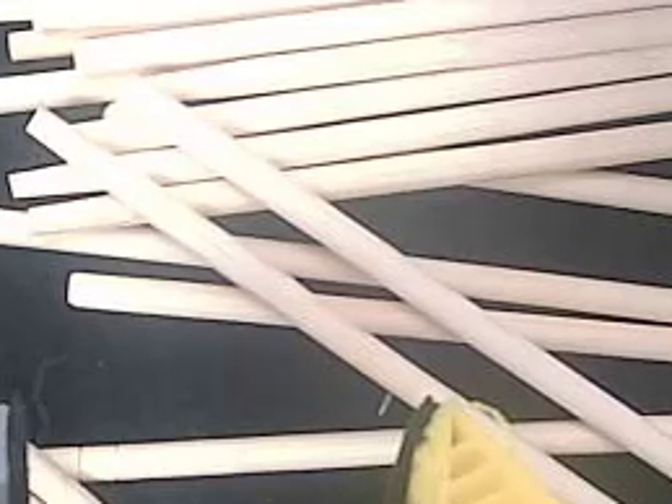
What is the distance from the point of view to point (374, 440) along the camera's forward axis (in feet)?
0.640

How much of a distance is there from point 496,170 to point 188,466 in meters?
0.069

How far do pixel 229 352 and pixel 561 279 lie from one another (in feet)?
0.180

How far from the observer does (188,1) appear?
0.189 m

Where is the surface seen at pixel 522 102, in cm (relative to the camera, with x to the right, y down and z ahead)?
(2.9, -2.4, 19.8)

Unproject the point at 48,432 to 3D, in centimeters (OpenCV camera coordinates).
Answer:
(-4.7, 3.0, 18.8)

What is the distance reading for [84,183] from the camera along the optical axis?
18.7cm

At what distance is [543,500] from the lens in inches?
5.00

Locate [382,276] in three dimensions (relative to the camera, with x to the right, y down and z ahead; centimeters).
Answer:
(0.7, 0.4, 19.3)

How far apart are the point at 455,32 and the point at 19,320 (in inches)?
3.32

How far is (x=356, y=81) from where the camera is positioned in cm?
19.4

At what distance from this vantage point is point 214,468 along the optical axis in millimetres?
192

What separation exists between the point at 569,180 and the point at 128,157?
2.82 inches

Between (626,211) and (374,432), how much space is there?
5.4cm

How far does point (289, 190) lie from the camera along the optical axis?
0.190 m

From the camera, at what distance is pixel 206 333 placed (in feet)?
0.631

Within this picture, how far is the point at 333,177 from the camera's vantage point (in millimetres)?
193

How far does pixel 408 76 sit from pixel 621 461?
0.071 metres
